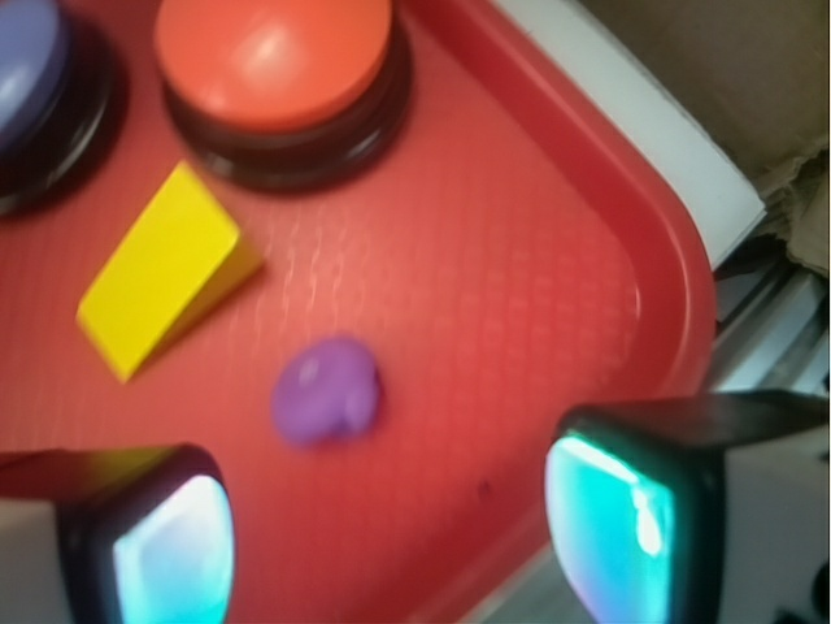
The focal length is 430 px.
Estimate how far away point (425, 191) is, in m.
0.152
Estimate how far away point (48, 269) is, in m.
0.144
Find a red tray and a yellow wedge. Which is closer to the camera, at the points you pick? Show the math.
Red tray: pixel (545, 260), depth ≈ 15.0 cm
Yellow wedge: pixel (168, 287), depth ≈ 12.7 cm
Depths: 12.7 < 15.0
Closer: yellow wedge
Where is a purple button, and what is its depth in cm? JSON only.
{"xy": [25, 72], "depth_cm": 12.1}
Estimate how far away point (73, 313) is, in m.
0.142
